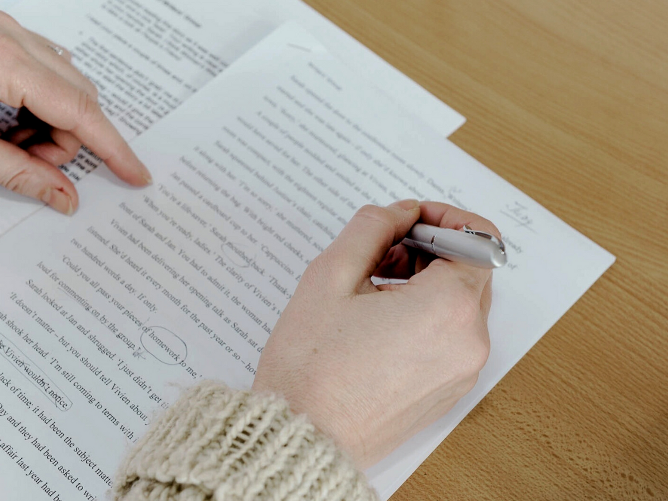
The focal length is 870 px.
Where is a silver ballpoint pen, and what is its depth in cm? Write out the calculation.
Location: (459, 245)
Opposite edges: (408, 234), (504, 254)
Span in pixels = sqrt((504 - 408)**2 + (254 - 234)**2) = 98 px
Physical span ~ 4.6 cm
Distance from the camera = focal length * physical span / span in pixels = 870 * 4.6 / 98 = 40.8 cm
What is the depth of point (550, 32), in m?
0.591
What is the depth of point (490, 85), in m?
0.568
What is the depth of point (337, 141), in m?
0.544
